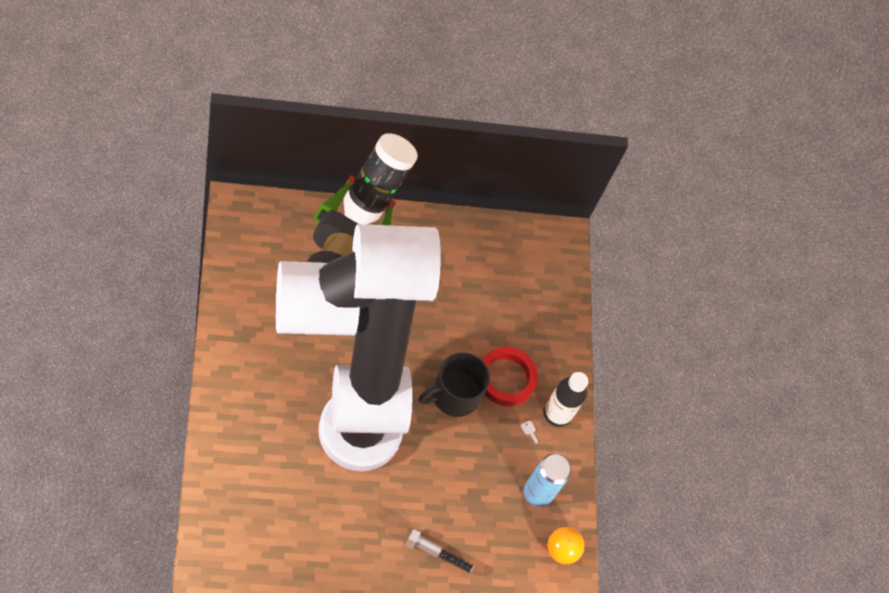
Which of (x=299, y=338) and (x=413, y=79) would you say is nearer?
(x=299, y=338)

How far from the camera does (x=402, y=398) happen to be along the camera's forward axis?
2469 mm

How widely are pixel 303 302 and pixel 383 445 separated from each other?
0.410 metres

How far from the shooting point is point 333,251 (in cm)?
240.8

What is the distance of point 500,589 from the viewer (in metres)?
2.577

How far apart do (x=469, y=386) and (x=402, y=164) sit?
434 mm

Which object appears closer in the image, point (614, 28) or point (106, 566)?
point (106, 566)

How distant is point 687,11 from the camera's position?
4.256 metres

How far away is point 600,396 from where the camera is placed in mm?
3718

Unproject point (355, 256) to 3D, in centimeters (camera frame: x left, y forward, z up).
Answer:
(13.2, 229.0, 5.9)

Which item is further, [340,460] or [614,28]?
[614,28]

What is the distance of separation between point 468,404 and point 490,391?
0.071 m

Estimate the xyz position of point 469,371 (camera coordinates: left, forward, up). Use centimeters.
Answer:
(-4.5, 271.3, -13.0)

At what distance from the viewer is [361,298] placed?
7.523 ft

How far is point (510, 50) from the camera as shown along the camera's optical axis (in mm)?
4100

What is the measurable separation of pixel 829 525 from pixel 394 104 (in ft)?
4.909

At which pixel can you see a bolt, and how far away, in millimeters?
[436, 550], 2561 millimeters

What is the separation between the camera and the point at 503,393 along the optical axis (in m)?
2.703
